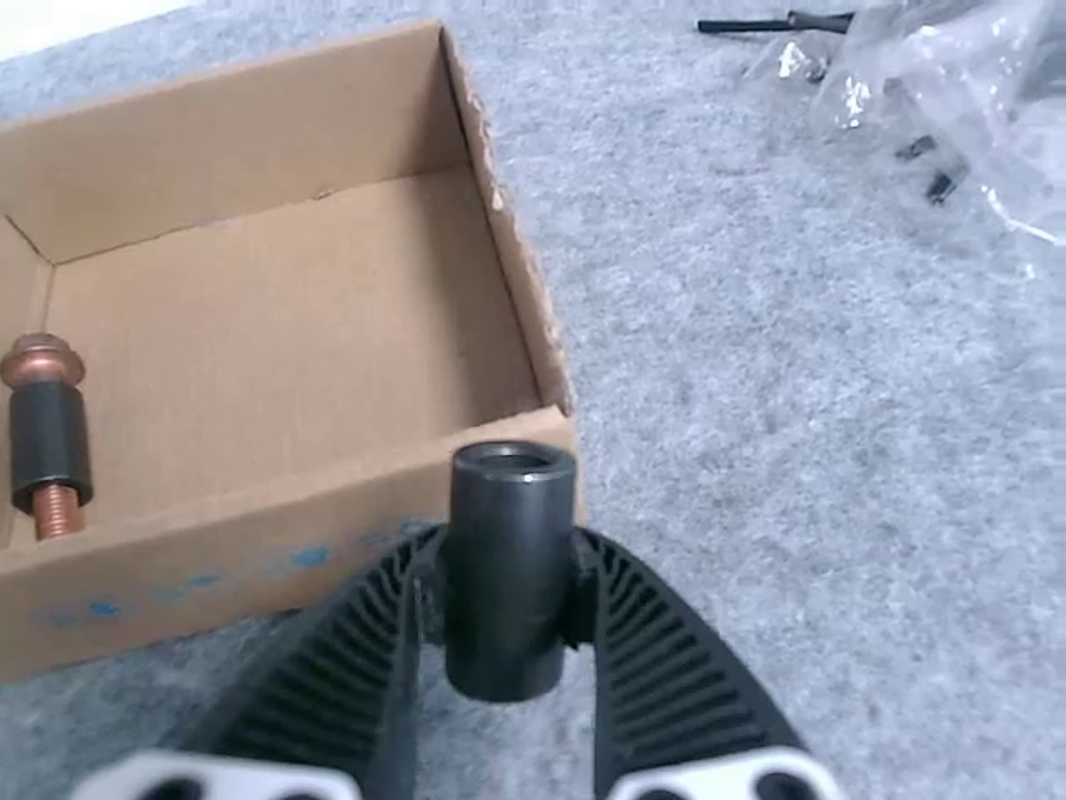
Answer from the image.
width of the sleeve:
20 mm.
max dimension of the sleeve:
40 mm.
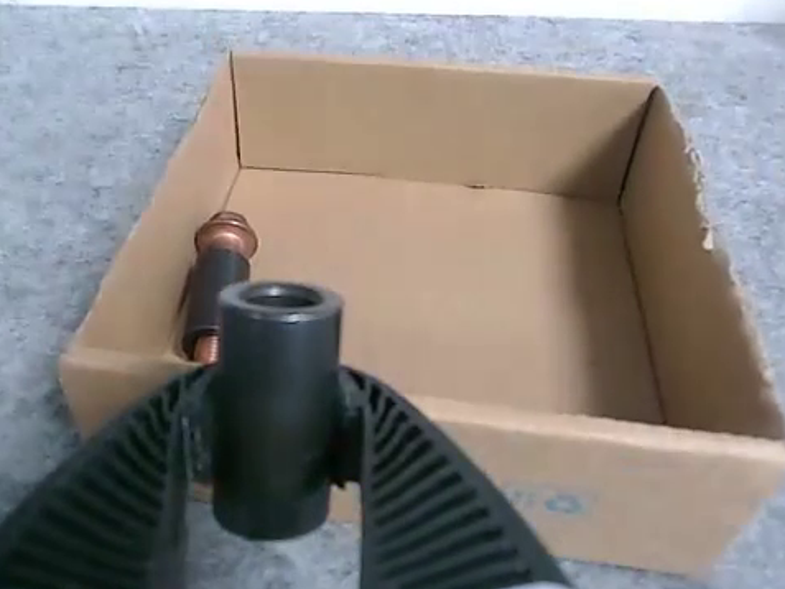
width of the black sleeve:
21 mm.
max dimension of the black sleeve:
40 mm.
